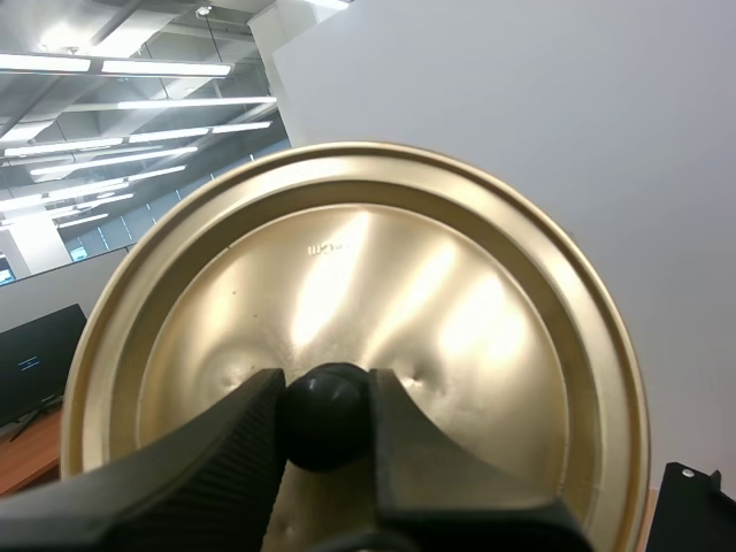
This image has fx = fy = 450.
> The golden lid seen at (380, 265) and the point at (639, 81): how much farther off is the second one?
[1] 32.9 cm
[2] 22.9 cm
1
